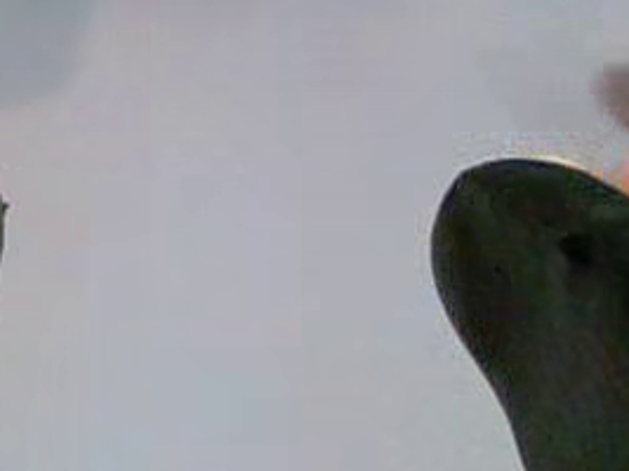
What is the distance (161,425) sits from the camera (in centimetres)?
31.9

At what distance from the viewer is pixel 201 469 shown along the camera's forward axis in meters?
0.305

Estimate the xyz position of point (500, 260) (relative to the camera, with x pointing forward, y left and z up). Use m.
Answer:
(0.097, -0.017, -0.002)

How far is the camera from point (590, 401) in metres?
0.083

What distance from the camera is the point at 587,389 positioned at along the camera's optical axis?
8.3 centimetres

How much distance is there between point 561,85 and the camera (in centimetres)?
56.8

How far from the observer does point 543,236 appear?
89 millimetres

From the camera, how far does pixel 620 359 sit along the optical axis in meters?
0.078

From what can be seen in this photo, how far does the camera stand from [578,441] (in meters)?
0.086

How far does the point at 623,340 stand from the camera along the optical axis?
0.254 ft
